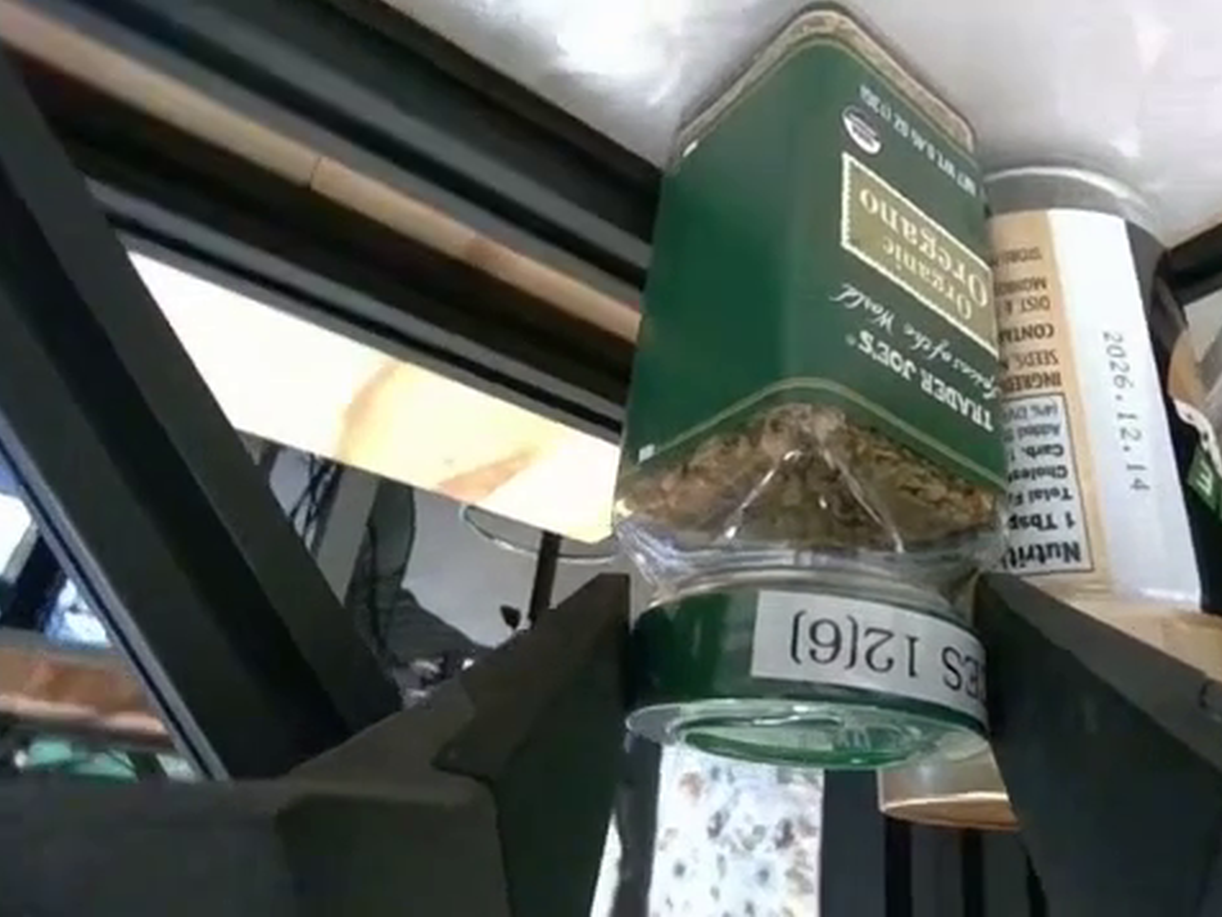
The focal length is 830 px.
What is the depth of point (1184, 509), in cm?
11.7
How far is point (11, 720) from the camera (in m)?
0.86
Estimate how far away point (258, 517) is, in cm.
10.0
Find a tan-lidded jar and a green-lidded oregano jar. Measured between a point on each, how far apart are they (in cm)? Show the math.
Tan-lidded jar: pixel (1094, 401), depth ≈ 12.2 cm
Green-lidded oregano jar: pixel (797, 327), depth ≈ 10.3 cm
Gap across the image ≈ 4.6 cm
Depth gap = 12.2 − 10.3 = 1.9 cm
Distance = √(gap across the image² + depth gap²) = √(4.6² + 1.9²) = 5.0 cm
